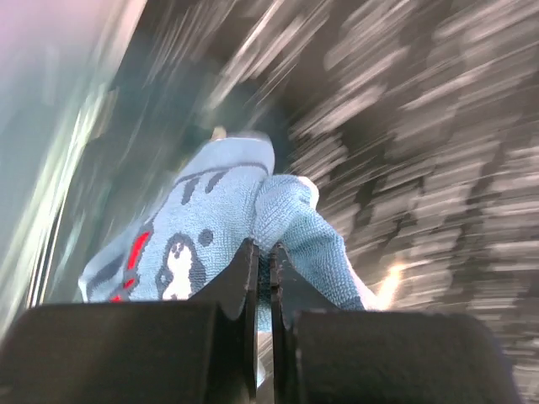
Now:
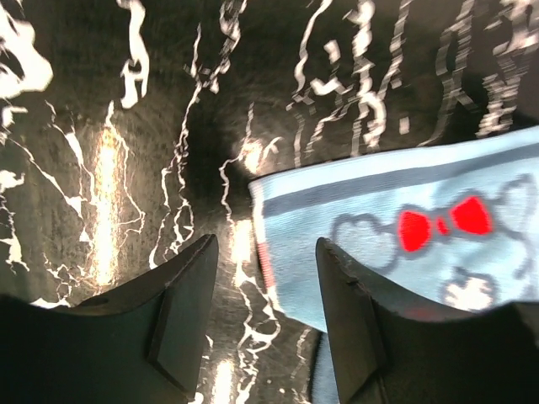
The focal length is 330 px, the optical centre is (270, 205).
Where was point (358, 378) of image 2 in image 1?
on the gripper
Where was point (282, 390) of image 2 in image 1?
out of view
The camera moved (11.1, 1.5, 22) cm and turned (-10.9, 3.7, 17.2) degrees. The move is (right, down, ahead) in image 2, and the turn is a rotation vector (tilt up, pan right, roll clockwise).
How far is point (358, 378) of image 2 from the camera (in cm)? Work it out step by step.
Same point in image 1: it moves with the camera, so can't triangulate
Depth ≈ 7.8 cm
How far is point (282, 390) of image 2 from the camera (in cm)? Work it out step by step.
Same point in image 1: out of view, so can't triangulate
Depth ≈ 25.2 cm
